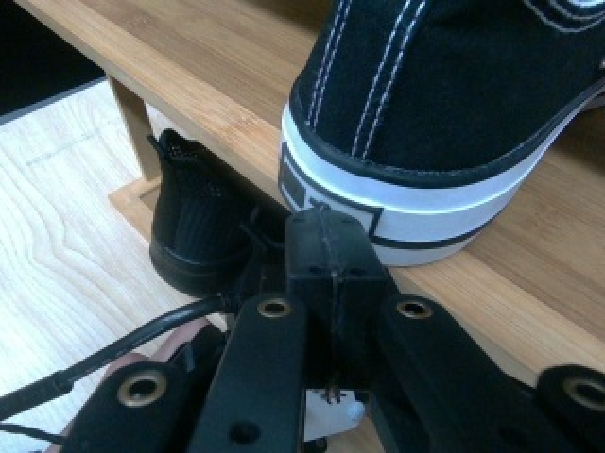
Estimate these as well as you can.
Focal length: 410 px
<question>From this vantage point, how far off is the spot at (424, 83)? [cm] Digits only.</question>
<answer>8.7</answer>
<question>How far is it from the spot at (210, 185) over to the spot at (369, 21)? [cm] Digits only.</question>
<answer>16.6</answer>
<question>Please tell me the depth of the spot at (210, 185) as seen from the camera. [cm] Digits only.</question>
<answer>23.8</answer>
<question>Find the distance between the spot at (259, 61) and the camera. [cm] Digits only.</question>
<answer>18.9</answer>
